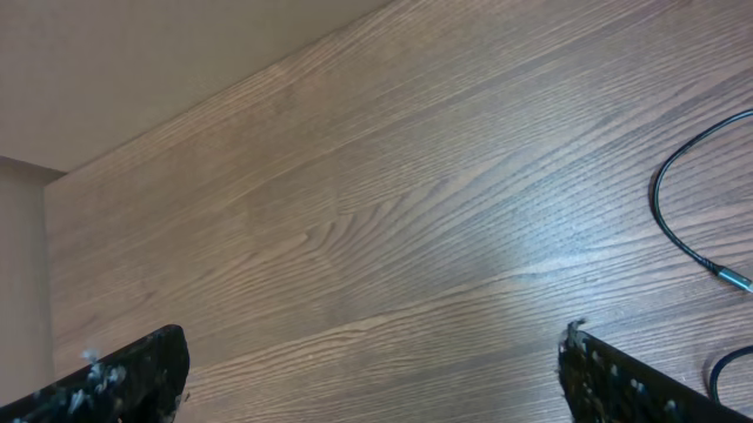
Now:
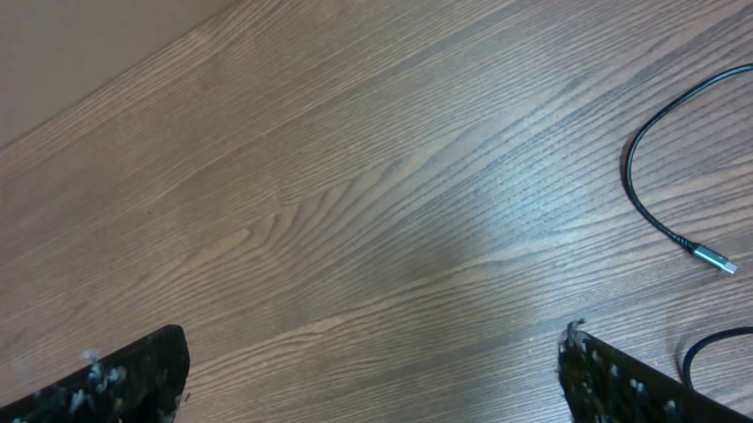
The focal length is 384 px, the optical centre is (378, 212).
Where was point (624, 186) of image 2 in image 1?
[652, 211]
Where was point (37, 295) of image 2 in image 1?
[114, 282]
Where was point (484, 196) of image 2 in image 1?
[521, 215]
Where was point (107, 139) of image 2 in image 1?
[191, 151]
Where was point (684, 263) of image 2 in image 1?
[710, 285]
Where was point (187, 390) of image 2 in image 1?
[238, 377]
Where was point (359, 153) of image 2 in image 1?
[410, 172]
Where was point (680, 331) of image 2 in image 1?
[707, 349]
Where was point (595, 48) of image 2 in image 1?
[626, 91]
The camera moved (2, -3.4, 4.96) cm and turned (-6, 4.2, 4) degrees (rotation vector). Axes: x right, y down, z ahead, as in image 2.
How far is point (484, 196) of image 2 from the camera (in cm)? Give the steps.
Same point in image 1: (521, 215)
Lens distortion: small
Corrected for the turn = (521, 215) rotated by (6, -4.2, -4) degrees = (489, 166)
Shift in y = 166 - 196 = -30 px
Pixels from centre = 166 - 212 = -46 px
Depth = (focal length * move down - pixels from centre * move ahead) / shift = (384 * (-3.4) - (-46) * 4.96) / (-30) = (-1305.6 - (-228.16)) / (-30) = -1077.44 / (-30) = 35.9 cm
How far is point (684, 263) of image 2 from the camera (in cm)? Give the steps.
Same point in image 1: (710, 285)
Lens distortion: small
Corrected for the turn = (710, 285) rotated by (6, -4.2, -4) degrees = (663, 220)
Shift in y = 220 - 263 = -43 px
Pixels from centre = 220 - 212 = 8 px
Depth = (focal length * move down - pixels from centre * move ahead) / shift = (384 * (-3.4) - 8 * 4.96) / (-43) = (-1305.6 - 39.68) / (-43) = -1345.28 / (-43) = 31.3 cm
